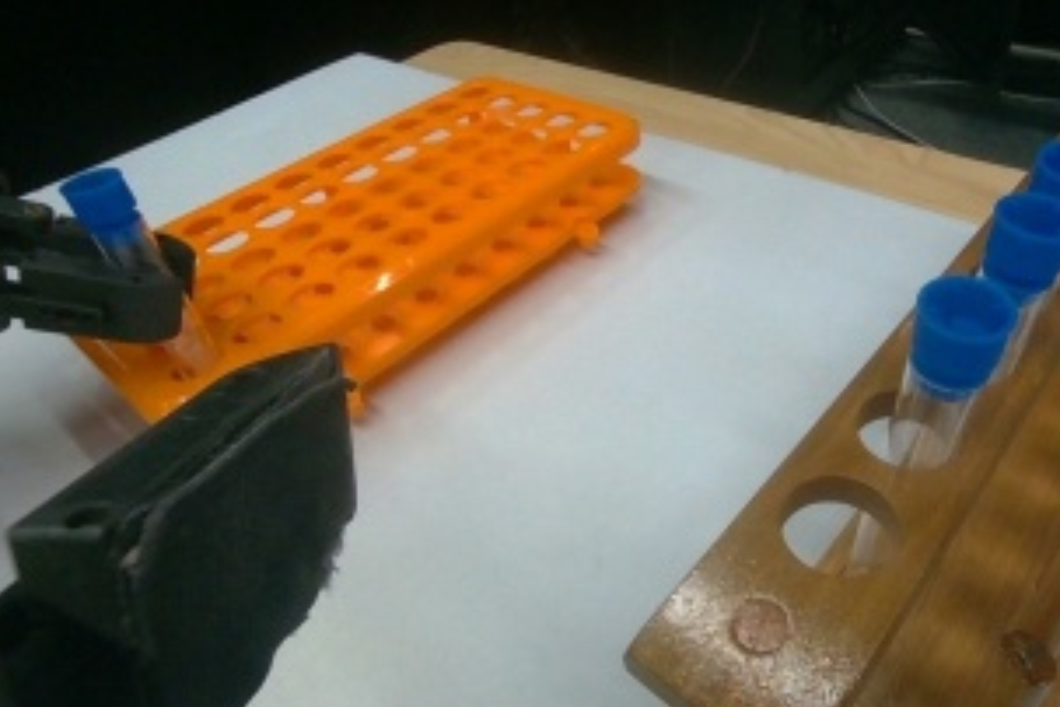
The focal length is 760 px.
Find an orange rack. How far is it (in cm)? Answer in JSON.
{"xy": [362, 246], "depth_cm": 30.5}
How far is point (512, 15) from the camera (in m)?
1.60
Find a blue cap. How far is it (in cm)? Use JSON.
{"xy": [967, 306], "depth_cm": 13.3}
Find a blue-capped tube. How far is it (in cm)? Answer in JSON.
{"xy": [99, 197], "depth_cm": 21.3}
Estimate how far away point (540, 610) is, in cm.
23.0
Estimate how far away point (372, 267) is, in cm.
30.5
